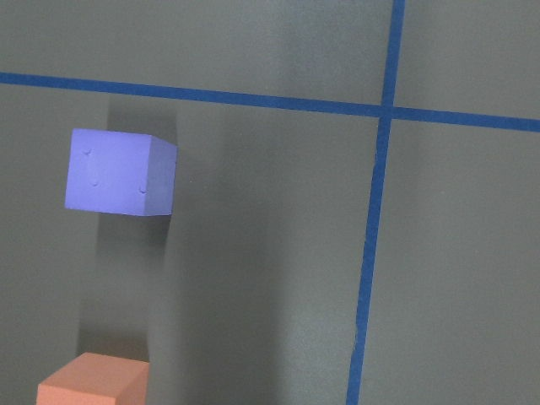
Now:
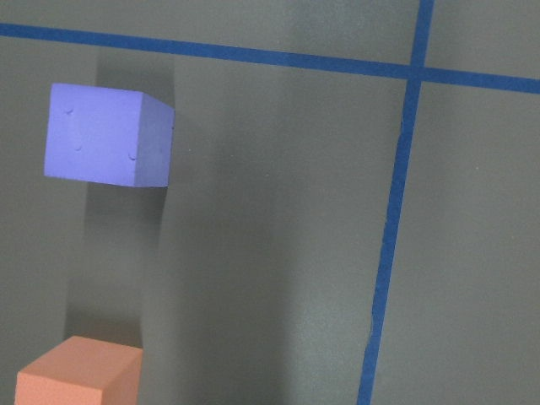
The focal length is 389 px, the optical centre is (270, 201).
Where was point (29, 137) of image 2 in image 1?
[47, 172]
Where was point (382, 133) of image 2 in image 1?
[359, 164]
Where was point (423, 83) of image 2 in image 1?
[392, 120]
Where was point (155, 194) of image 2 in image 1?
[160, 221]
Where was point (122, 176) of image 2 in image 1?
[133, 207]
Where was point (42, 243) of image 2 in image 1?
[58, 268]
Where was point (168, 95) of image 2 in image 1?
[171, 134]
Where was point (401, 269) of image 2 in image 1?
[380, 283]
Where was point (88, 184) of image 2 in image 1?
[100, 214]
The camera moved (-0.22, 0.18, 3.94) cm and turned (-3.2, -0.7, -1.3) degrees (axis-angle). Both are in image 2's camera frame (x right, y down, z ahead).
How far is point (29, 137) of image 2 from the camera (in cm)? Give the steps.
Same point in image 1: (47, 172)
Lens distortion: small
Without the rotation = (47, 172) rotated by (3.2, 0.7, 1.3) degrees = (53, 145)
Parallax in x = 53 − 29 = 24 px
Pixels from centre = 53 − 270 = -217 px
Depth = (focal length × move right − pixels from centre × move ahead) / parallax = (389 × (-0.22) − (-217) × 3.94) / 24 = (-85.58 − (-854.98)) / 24 = 769.4 / 24 = 32.1 cm
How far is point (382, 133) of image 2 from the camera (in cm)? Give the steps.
Same point in image 1: (359, 164)
Lens distortion: small
Without the rotation = (359, 164) rotated by (3.2, 0.7, 1.3) degrees = (366, 144)
Parallax in x = 366 − 382 = -16 px
Pixels from centre = 366 − 270 = 96 px
Depth = (focal length × move right − pixels from centre × move ahead) / parallax = (389 × (-0.22) − 96 × 3.94) / (-16) = (-85.58 − 378.24) / (-16) = -463.82 / (-16) = 29.0 cm
